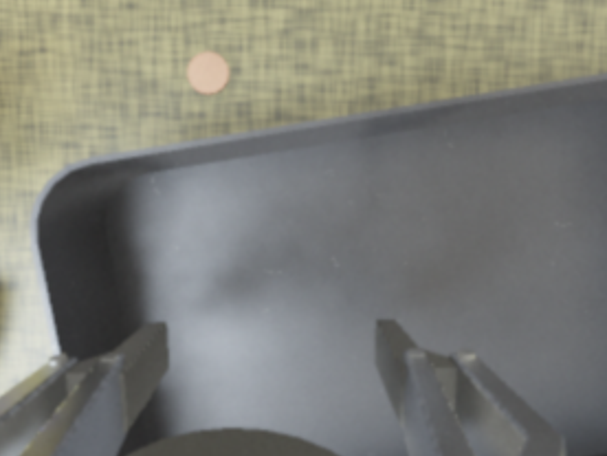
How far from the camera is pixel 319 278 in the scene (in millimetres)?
186

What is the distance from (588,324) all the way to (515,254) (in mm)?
48

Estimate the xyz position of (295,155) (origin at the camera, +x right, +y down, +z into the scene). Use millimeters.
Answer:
(-2, -32, 183)

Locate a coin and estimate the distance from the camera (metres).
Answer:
(207,73), 0.182 metres

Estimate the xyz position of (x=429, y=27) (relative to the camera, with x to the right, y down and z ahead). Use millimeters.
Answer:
(57, -89, 182)

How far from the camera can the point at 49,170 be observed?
187 millimetres

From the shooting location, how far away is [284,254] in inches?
7.30

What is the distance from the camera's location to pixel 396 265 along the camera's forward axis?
0.186 metres

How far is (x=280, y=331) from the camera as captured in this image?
0.616 ft

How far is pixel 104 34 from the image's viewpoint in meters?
0.183

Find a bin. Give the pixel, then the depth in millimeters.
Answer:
(498, 254), 185 millimeters

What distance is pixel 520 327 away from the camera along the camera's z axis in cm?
18.7

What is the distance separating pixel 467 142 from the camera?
18.2cm
